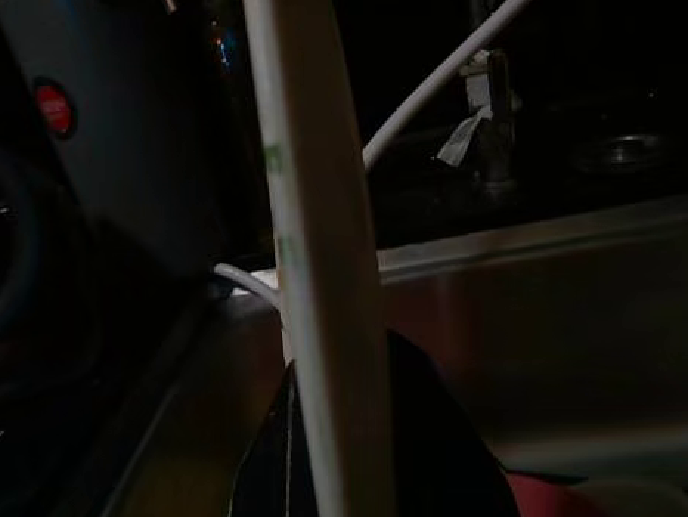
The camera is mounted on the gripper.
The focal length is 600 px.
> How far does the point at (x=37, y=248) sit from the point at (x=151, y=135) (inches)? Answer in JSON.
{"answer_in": 5.8}
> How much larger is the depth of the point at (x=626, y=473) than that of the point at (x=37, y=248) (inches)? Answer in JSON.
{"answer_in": 5.2}
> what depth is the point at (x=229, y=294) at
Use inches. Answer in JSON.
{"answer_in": 19.2}
